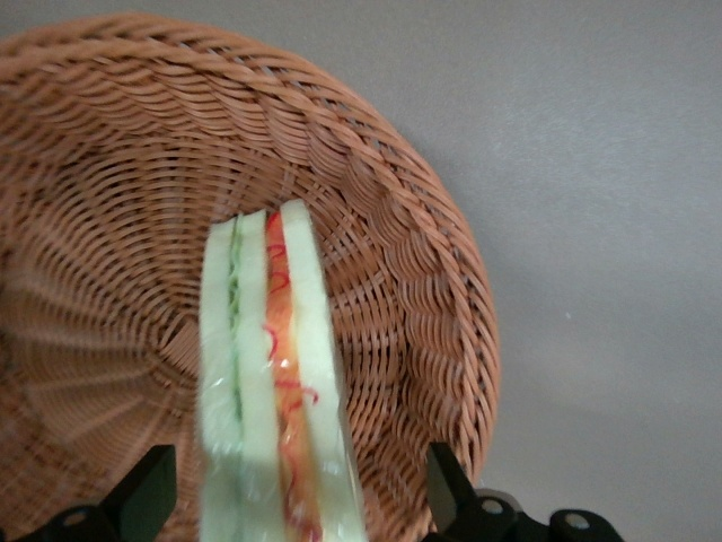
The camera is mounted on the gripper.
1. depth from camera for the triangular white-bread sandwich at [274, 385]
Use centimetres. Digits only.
15.1
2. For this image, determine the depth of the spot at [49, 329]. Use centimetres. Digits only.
22.7
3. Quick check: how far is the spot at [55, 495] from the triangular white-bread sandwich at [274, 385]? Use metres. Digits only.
0.174
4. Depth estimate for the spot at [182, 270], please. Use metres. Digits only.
0.220
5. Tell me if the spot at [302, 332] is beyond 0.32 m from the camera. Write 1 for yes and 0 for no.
0
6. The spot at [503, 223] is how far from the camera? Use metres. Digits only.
0.225
